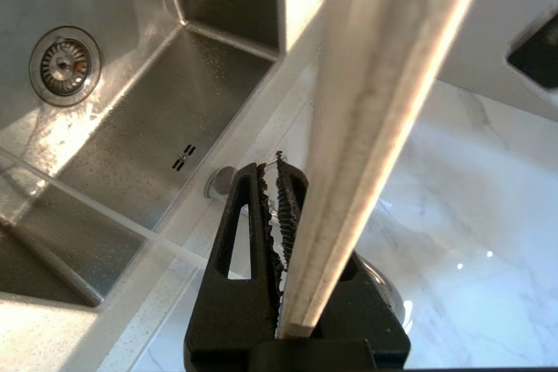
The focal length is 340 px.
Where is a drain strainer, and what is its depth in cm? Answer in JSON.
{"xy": [65, 54], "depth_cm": 48.5}
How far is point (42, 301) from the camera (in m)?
0.359
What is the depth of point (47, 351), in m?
0.391
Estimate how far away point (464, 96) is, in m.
0.647
